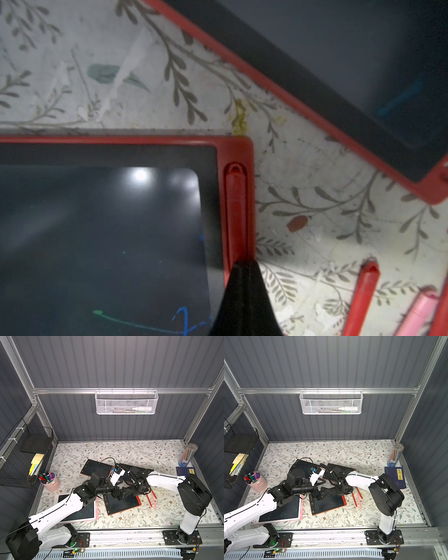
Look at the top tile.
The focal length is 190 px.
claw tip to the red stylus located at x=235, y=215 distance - 0.032 m.
